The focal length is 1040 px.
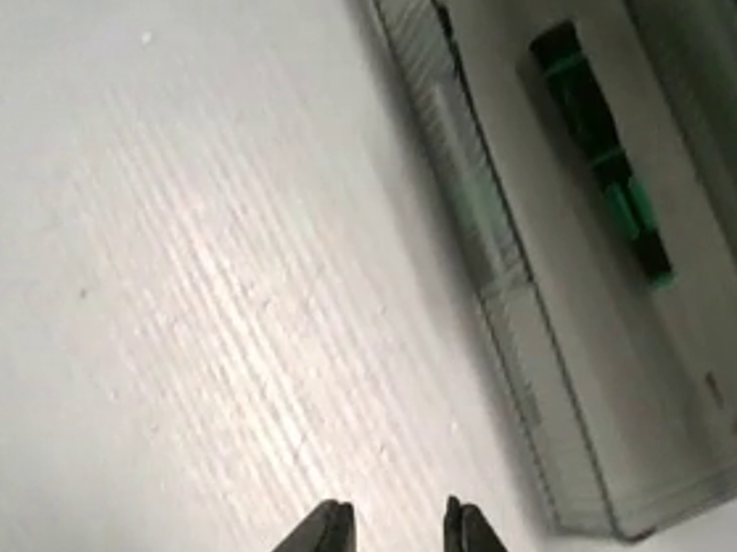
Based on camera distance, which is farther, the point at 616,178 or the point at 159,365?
the point at 616,178

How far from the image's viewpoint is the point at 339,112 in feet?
1.233

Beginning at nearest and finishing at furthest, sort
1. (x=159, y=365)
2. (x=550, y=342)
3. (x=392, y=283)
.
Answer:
(x=550, y=342), (x=159, y=365), (x=392, y=283)

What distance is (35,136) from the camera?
1.156 ft

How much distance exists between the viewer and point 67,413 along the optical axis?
333mm

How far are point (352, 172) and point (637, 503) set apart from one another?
0.156 meters

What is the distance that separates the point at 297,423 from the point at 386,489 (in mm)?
38

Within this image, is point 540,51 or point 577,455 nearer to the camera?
point 577,455

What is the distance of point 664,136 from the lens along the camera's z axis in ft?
1.304

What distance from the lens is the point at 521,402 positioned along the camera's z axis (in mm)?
360

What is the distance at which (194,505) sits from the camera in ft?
1.093

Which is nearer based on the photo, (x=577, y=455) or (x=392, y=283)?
(x=577, y=455)

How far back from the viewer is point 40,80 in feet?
1.172

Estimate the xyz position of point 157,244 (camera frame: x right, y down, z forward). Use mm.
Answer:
(-69, -10, 352)

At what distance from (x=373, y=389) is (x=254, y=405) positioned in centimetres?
4.1

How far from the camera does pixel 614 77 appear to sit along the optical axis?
1.307 ft

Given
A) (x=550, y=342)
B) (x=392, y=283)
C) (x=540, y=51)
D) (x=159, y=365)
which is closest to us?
(x=550, y=342)

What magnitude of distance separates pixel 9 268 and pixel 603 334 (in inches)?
8.05

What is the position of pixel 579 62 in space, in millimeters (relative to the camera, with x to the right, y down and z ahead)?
(78, -77, 386)

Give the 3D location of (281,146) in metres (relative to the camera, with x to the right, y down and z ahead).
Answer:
(-0.029, -0.044, 0.368)

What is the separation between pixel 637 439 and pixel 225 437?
148 mm

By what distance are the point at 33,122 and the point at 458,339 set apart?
15.8 cm

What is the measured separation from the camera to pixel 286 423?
1.133 feet
